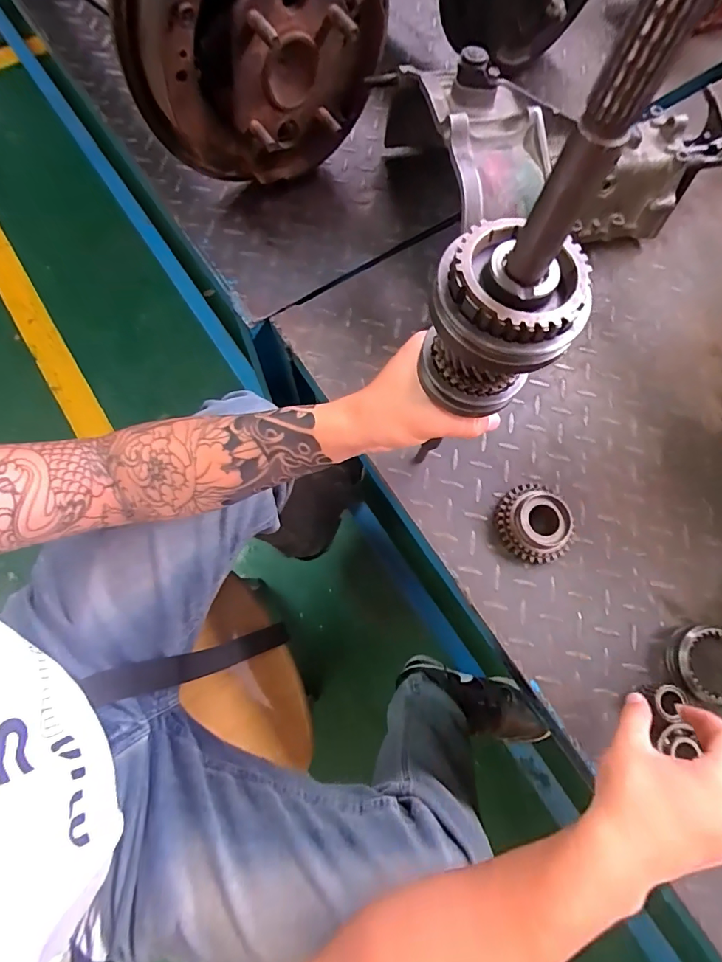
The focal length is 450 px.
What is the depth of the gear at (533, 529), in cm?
43.9
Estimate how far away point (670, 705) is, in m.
0.394
